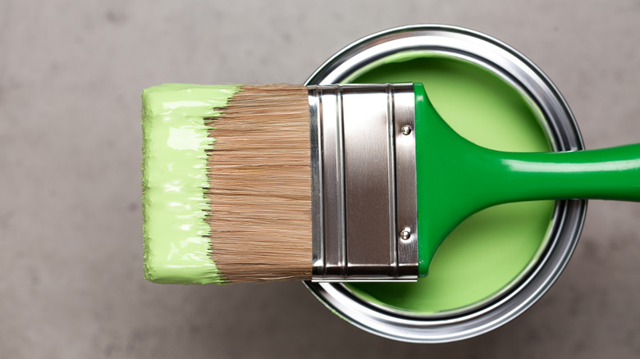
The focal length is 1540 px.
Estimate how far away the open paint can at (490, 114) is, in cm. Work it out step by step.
Opposite edges: (444, 25), (444, 342)
True size ≈ 11.5 cm
Size in the image = 342 − 25 = 317 px
Depth = focal length × true size / size in the image = 1540 × 11.5 / 317 = 55.9 cm
